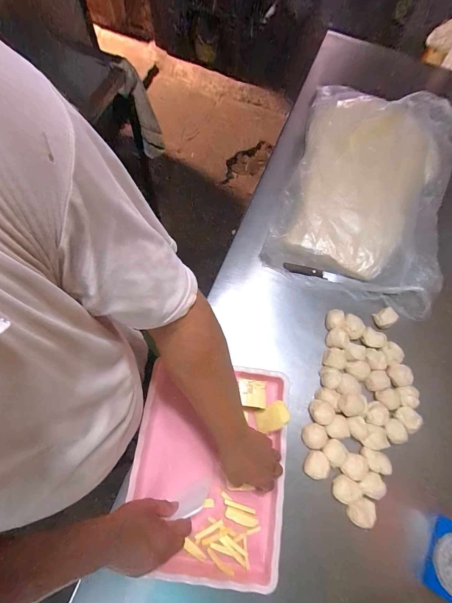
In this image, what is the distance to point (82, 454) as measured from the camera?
27.9 cm

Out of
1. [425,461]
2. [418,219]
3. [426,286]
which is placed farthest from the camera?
[418,219]

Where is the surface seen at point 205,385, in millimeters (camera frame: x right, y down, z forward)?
(-26, 112, 340)

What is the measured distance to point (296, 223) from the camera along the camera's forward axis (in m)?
0.625

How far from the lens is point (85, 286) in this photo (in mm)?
206

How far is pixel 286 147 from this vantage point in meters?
0.865

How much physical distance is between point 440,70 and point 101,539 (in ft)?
5.185

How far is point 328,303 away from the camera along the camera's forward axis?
2.075ft

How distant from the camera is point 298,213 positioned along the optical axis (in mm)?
630

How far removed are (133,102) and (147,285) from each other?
1.032 m

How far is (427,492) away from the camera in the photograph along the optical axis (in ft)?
1.678

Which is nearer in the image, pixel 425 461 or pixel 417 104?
pixel 425 461

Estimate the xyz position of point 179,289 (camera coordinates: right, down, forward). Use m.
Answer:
(-0.048, -0.009, 0.283)

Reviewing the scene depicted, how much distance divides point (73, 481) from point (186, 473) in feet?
0.850

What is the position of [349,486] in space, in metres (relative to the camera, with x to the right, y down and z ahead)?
(0.232, 0.351, 0.474)

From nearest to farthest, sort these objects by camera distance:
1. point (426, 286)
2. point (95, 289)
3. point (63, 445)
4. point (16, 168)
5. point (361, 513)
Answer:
point (16, 168) < point (95, 289) < point (63, 445) < point (361, 513) < point (426, 286)

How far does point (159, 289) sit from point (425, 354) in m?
0.631

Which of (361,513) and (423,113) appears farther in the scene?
(423,113)

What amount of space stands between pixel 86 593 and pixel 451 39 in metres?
2.417

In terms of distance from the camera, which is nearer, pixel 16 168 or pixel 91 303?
pixel 16 168

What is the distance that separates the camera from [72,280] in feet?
0.642

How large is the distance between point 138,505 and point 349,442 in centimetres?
40.3

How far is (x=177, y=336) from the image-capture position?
0.303 metres
